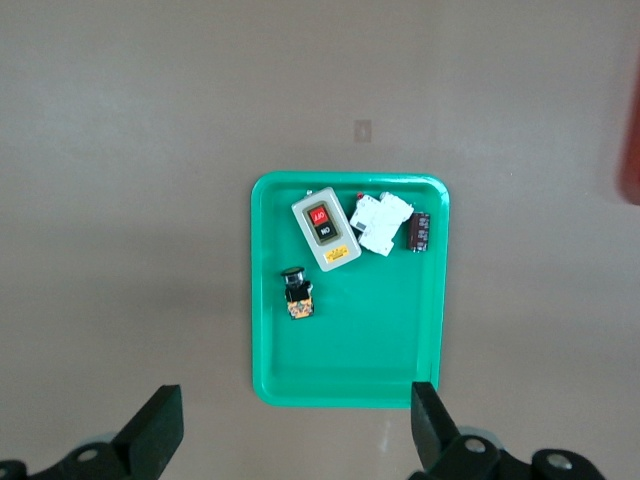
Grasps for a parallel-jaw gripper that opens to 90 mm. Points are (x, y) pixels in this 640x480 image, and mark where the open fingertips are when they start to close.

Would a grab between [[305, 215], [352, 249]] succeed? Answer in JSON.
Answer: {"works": false, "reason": "too_narrow"}

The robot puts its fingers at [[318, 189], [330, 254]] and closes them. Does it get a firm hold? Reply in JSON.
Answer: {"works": false, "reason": "finger_hits_object"}

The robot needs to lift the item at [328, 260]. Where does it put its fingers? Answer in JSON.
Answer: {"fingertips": [[300, 240], [353, 214]]}

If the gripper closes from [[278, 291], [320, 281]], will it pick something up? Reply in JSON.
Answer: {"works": true}

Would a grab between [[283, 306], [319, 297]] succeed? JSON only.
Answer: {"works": true}

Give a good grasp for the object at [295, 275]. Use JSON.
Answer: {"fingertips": [[280, 293], [320, 286]]}

